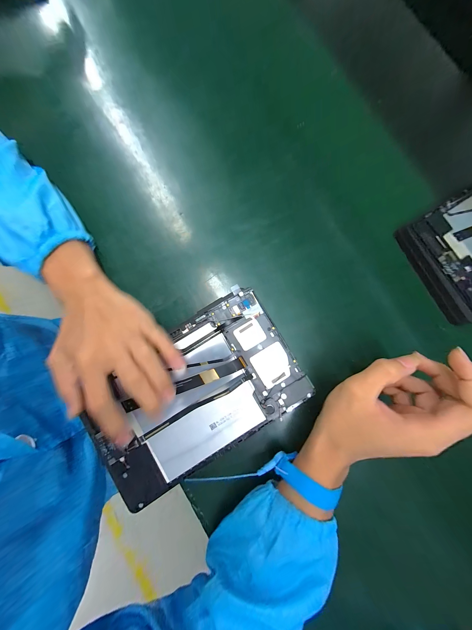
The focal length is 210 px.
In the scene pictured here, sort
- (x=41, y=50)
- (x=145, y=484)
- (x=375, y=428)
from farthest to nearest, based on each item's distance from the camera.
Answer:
1. (x=41, y=50)
2. (x=145, y=484)
3. (x=375, y=428)

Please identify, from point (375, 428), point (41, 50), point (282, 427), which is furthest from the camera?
point (41, 50)

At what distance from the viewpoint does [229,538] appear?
222mm

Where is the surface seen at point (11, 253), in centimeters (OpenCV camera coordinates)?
(-23.9, -6.6, 22.3)

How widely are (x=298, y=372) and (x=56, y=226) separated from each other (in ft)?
1.063

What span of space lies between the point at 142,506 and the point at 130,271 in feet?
0.906

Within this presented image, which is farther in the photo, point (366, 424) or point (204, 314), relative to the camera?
point (204, 314)

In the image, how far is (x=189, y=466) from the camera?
238 mm

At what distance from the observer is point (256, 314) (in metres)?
0.256

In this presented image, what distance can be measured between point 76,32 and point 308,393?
25.63 inches

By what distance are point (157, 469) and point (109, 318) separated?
0.177m

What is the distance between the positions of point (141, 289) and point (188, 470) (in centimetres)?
22.9

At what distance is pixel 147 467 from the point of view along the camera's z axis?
23.7 centimetres

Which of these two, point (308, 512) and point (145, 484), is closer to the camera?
point (308, 512)

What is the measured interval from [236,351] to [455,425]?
0.195 metres

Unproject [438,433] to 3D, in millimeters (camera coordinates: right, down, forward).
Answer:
(156, 92, 162)

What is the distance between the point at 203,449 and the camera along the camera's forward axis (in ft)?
0.797

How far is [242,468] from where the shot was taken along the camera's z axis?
10.23 inches

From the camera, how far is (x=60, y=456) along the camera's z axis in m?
0.233

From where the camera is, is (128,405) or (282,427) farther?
(282,427)

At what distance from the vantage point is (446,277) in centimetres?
27.7

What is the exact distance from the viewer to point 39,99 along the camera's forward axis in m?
0.392

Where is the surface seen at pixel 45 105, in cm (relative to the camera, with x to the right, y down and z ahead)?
(-36.1, -39.7, 39.9)
